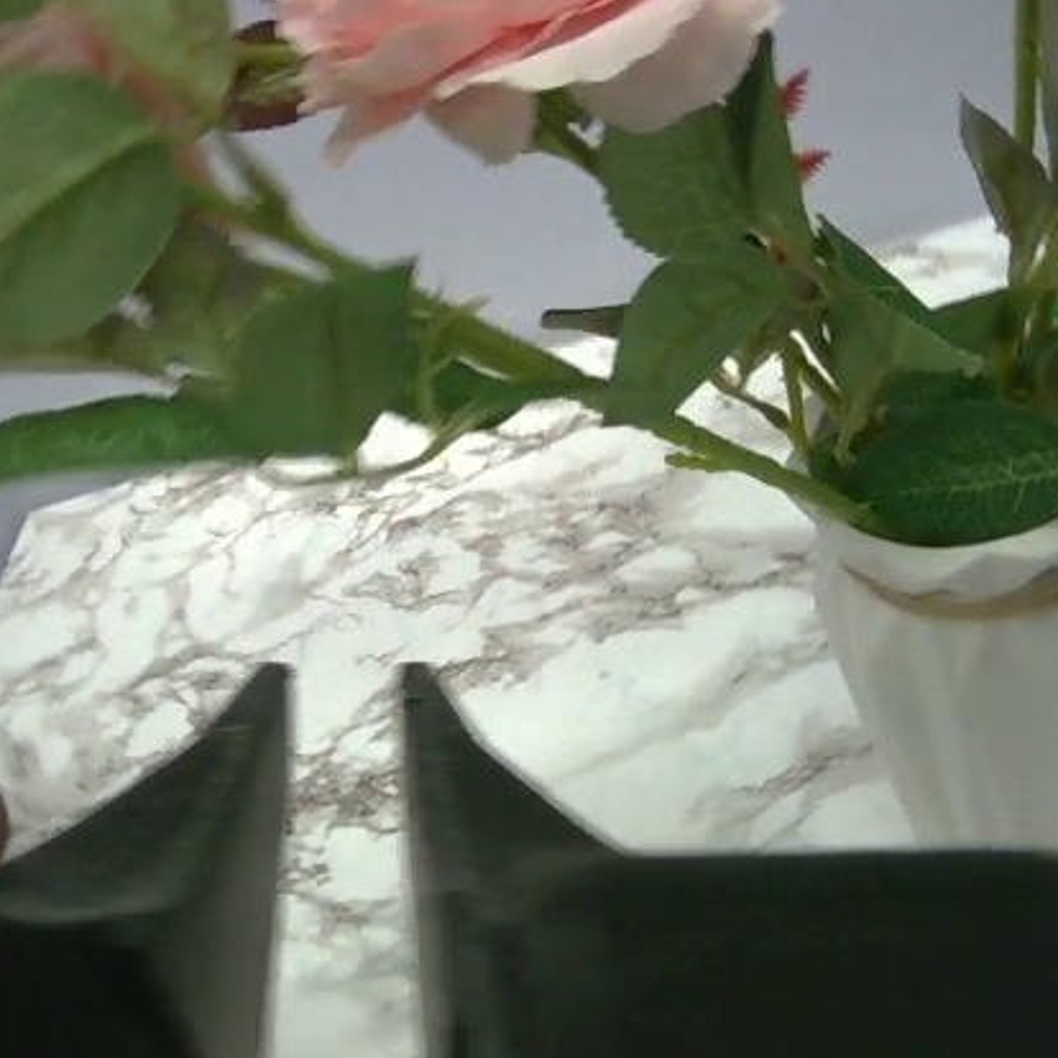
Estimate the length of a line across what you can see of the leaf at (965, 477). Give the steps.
Actual span ≈ 2.8 cm
Edges: (949, 404), (979, 541)
Span in the image = √((979 - 949)² + (541 - 404)²) = 140 px
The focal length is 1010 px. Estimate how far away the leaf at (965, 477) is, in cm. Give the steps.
Depth = focal length × actual span / span in the image = 1010 × 2.8 / 140 = 20.2 cm
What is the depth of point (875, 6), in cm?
47.2
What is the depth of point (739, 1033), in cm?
3.1
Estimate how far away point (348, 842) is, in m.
0.541
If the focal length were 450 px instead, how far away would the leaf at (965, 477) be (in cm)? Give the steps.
Depth = focal length × actual span / span in the image = 450 × 2.8 / 140 = 9.0 cm
